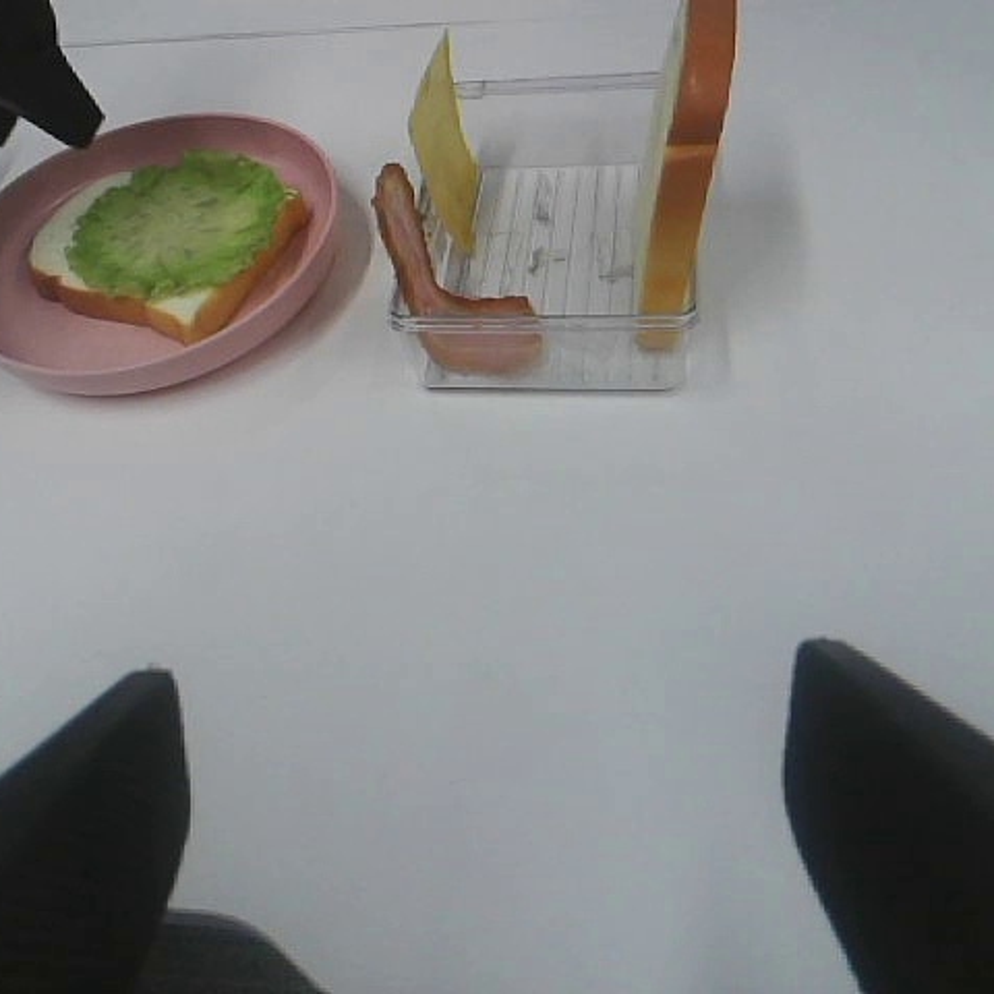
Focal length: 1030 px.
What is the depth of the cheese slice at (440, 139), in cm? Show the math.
True size ~ 9.0 cm
Edges: (425, 70), (467, 252)
Size in pixels = sqrt((467 - 425)**2 + (252 - 70)**2) = 187 px
Depth = focal length * true size / size in pixels = 1030 * 9.0 / 187 = 49.6 cm
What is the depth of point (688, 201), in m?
0.393
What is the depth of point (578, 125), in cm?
56.9
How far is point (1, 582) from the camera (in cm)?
44.2
